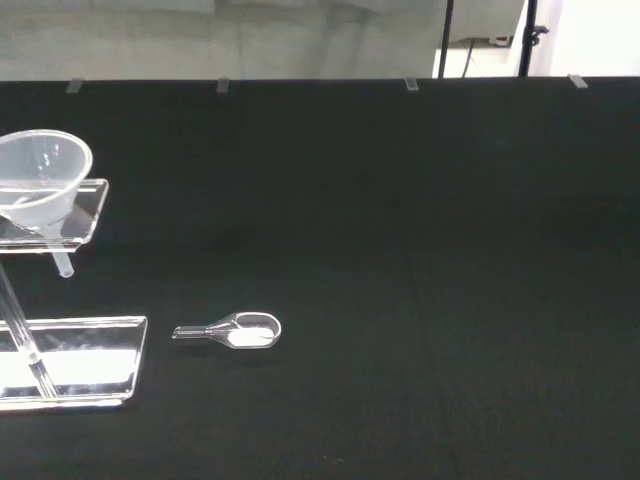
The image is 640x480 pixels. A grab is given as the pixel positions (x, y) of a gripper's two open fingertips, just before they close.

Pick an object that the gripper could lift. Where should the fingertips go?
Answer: [[233, 346], [256, 308]]

